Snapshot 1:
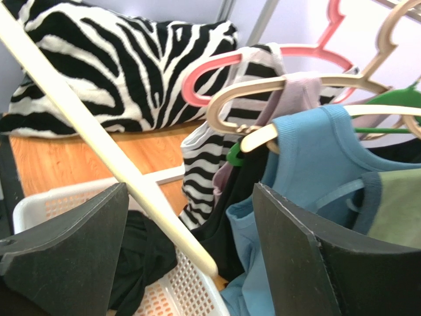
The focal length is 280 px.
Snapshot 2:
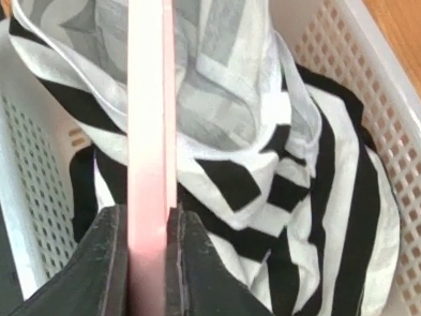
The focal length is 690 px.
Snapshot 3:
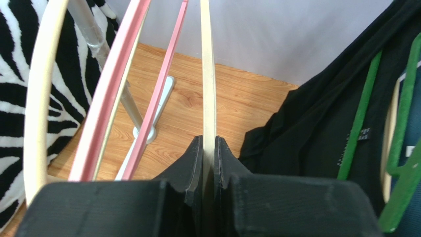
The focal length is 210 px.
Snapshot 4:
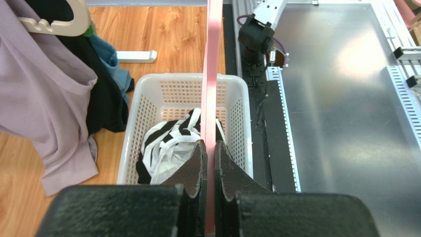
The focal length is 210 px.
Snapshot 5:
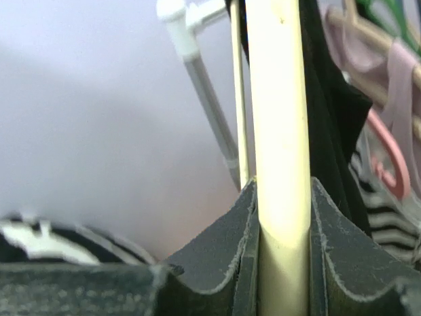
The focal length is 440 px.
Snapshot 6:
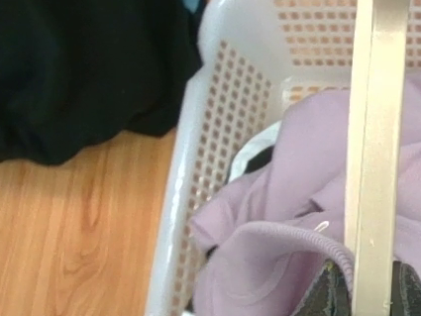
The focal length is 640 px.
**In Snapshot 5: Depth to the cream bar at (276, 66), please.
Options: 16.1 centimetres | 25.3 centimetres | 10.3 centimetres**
10.3 centimetres

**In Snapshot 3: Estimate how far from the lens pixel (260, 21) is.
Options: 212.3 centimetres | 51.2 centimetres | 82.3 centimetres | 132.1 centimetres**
51.2 centimetres

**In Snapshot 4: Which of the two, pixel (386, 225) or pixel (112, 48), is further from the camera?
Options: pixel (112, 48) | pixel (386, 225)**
pixel (386, 225)

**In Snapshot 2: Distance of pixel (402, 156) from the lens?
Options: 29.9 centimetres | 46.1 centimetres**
46.1 centimetres

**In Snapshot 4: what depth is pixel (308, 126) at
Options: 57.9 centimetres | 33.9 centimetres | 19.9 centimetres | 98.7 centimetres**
57.9 centimetres

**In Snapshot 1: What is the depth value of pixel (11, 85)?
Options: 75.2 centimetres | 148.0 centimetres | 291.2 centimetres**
75.2 centimetres

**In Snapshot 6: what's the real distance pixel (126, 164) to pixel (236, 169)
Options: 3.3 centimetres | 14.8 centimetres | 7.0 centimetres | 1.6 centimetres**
14.8 centimetres

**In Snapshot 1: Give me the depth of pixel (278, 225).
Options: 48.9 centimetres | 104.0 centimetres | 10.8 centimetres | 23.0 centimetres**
10.8 centimetres

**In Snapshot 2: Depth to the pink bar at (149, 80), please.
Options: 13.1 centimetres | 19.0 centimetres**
13.1 centimetres

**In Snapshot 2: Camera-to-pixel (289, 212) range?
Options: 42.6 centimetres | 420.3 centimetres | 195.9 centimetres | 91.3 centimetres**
42.6 centimetres

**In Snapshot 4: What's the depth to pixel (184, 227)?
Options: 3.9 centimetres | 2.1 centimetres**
3.9 centimetres

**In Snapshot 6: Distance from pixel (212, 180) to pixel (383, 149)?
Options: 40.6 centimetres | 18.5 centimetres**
40.6 centimetres

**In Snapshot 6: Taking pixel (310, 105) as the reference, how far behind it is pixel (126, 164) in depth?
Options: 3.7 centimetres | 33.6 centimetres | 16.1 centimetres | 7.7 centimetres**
16.1 centimetres

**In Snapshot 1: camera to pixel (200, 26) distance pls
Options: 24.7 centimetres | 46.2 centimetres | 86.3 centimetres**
86.3 centimetres

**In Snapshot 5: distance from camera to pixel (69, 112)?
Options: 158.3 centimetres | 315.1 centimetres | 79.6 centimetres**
79.6 centimetres

